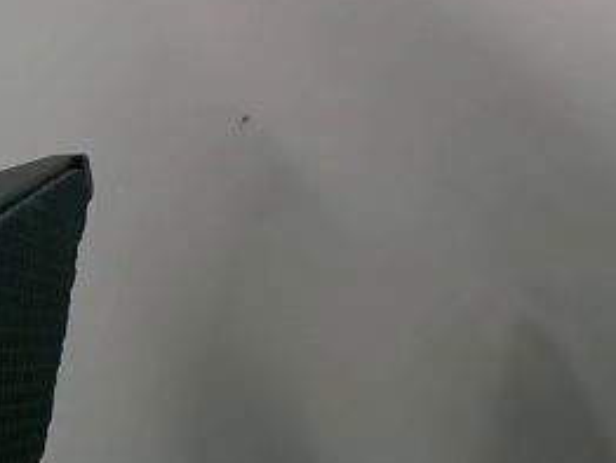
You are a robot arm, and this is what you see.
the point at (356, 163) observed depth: 16.1 centimeters
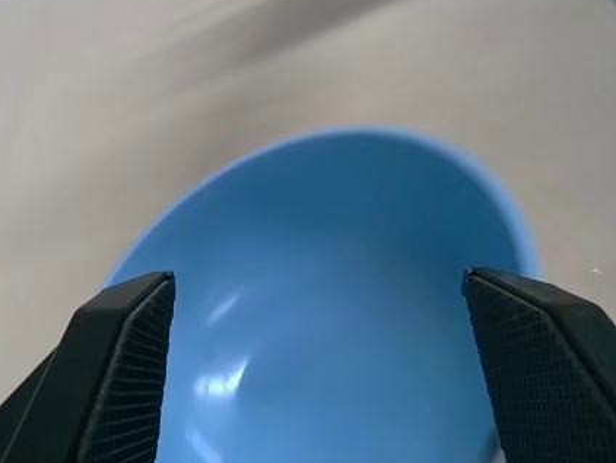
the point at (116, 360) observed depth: 6.8 centimeters
